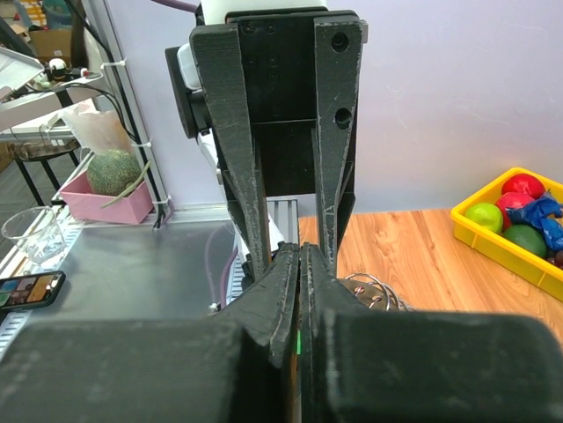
The camera sees the spot at (191, 233) at a depth of 80 cm.
The range from the camera to the spot at (91, 87) is 66 cm.
The spot at (103, 104) has a depth from the camera of 70 cm.
Checking the spot at (353, 247) against the spot at (302, 154), the farther from the camera turns out to be the spot at (353, 247).
